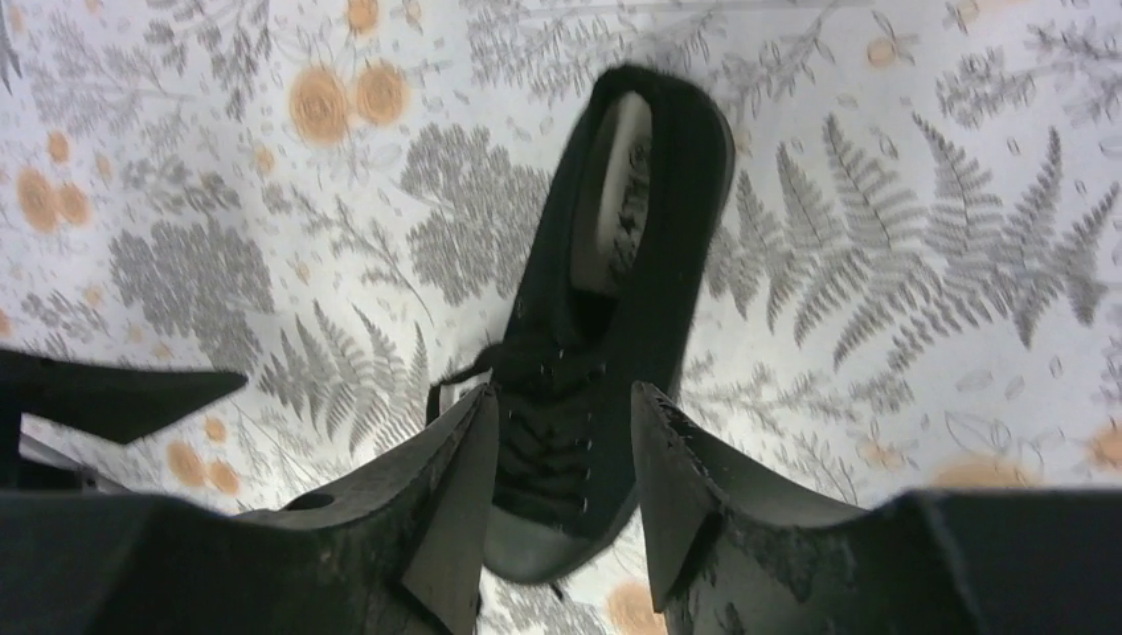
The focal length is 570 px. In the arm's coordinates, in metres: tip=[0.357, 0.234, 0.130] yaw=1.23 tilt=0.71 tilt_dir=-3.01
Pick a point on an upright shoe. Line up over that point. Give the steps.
Upright shoe: pixel (622, 253)
Where the gripper would land: (654, 310)
Offset right in the image ≈ -0.018 m
Offset up in the image ≈ 0.022 m
Image right, in the arm's axes = (cos(yaw), sin(yaw)) = (cos(1.23), sin(1.23)) = (0.334, 0.942)
Image up, in the arm's axes = (-sin(yaw), cos(yaw)) = (-0.942, 0.334)
Move = offset right × image right + offset up × image up = -0.018 × (0.334, 0.942) + 0.022 × (-0.942, 0.334) = (-0.027, -0.010) m
Target = tip + move = (0.357, 0.234) + (-0.027, -0.010) = (0.330, 0.224) m
Length of the move = √((-0.027)² + (-0.010)²) = 0.029 m
Lined up already (within 0.02 m)? 0.029 ≥ 0.02, so no
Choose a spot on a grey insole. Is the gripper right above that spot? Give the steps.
Grey insole: pixel (622, 185)
Where the gripper would land: (654, 310)
Offset right in the image ≈ -0.020 m
Offset up in the image ≈ 0.051 m
Image right, in the arm's axes = (cos(yaw), sin(yaw)) = (cos(1.23), sin(1.23)) = (0.334, 0.942)
Image up, in the arm's axes = (-sin(yaw), cos(yaw)) = (-0.942, 0.334)
Move = offset right × image right + offset up × image up = -0.020 × (0.334, 0.942) + 0.051 × (-0.942, 0.334) = (-0.055, -0.002) m
Target = tip + move = (0.357, 0.234) + (-0.055, -0.002) = (0.302, 0.232) m
Length of the move = √((-0.055)² + (-0.002)²) = 0.055 m
Lined up (within 0.02 m)? 0.055 ≥ 0.02, so no
